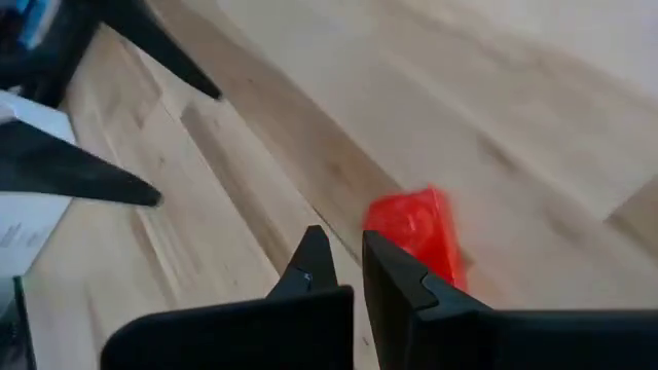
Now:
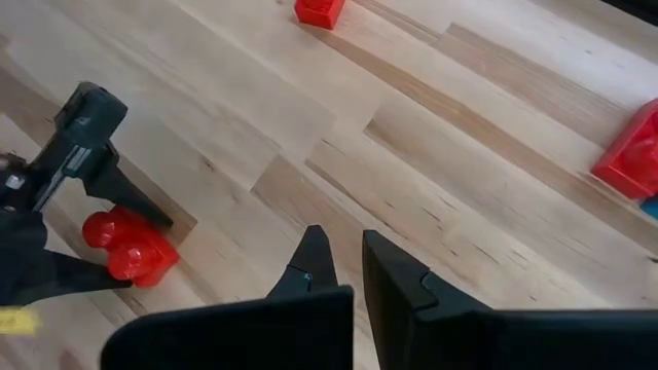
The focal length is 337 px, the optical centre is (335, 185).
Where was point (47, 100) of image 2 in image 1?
[252, 55]
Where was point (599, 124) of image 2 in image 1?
out of view
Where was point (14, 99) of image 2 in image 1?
[219, 57]
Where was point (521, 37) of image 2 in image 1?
out of view
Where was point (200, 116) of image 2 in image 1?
[486, 65]
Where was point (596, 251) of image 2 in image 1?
out of view
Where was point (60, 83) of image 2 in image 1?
[266, 32]
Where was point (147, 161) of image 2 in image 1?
[383, 144]
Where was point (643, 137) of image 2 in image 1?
out of view
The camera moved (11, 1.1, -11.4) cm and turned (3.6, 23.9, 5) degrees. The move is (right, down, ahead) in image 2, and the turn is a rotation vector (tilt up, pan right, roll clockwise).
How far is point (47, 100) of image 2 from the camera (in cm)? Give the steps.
In image 1: (252, 55)
Lens distortion: small
Without the rotation = (252, 55) rotated by (-3.6, -23.9, -5) degrees = (65, 68)
Disparity in y = 68 - 100 = -32 px
Pixels from centre = 68 - 185 = -117 px
Depth = (focal length · move down - pixels from centre · move ahead) / disparity = (337 · 1.1 - (-117) · (-11.4)) / (-32) = (370.7 - 1333.8) / (-32) = -963.1 / (-32) = 30.1 cm
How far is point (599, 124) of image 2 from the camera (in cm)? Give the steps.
In image 1: out of view, so can't triangulate
Depth ≈ 23.5 cm
